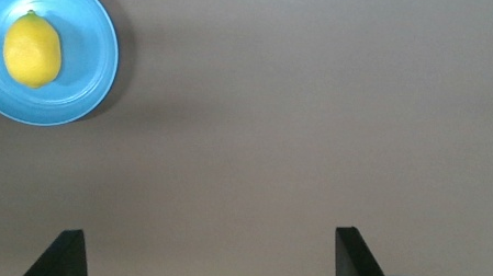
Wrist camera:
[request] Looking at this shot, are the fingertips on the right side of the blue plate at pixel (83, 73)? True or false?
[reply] True.
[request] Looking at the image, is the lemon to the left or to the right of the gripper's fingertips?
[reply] Left.
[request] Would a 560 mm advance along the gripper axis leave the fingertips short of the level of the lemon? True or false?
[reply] False.
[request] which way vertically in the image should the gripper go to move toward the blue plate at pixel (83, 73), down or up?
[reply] Up.
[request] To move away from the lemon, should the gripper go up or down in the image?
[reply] Down.
